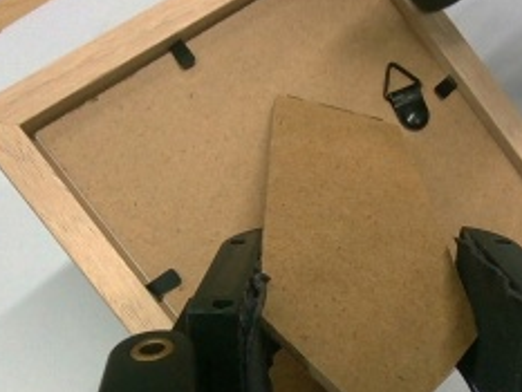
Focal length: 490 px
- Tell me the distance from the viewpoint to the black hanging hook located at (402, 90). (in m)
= 0.124
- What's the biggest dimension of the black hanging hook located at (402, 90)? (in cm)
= 1.8
